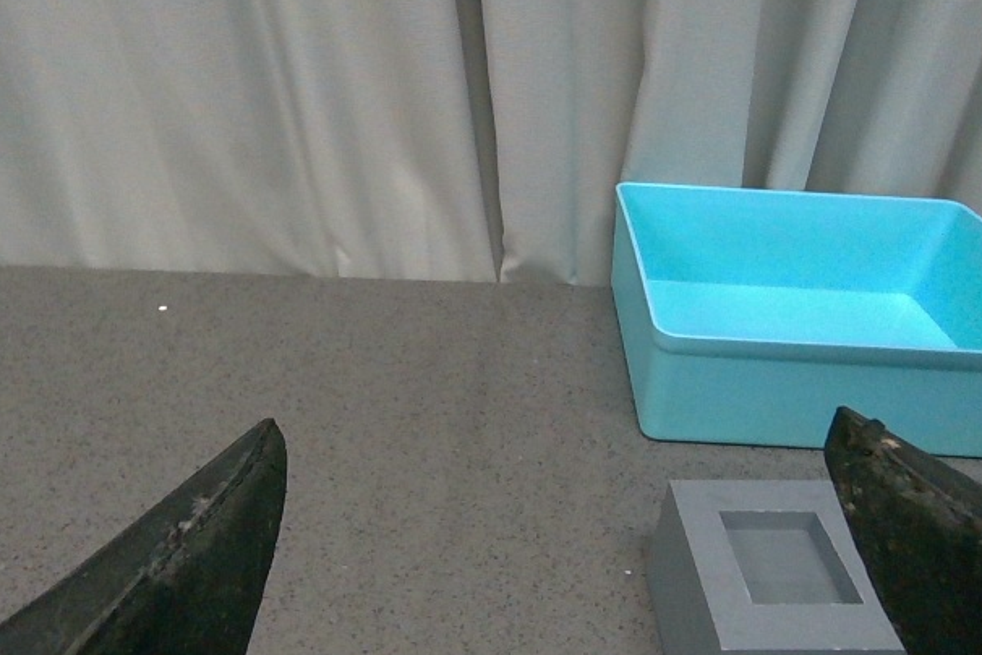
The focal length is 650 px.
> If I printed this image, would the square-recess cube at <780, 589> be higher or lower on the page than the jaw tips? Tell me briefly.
The square-recess cube at <780, 589> is lower in the image.
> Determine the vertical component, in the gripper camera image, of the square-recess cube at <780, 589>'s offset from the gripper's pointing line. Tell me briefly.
7.7 inches down in the tool frame.
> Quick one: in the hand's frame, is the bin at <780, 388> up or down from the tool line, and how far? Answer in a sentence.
Go 7.3 inches down.
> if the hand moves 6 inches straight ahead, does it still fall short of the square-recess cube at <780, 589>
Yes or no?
no
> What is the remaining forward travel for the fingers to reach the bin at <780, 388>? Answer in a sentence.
It's 10.3 inches.
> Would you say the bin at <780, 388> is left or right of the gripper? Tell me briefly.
From what I can see, right.
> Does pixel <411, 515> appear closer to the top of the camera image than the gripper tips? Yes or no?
No.
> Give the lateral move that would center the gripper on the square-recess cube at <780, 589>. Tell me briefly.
Close to 5.0 inches to the right.
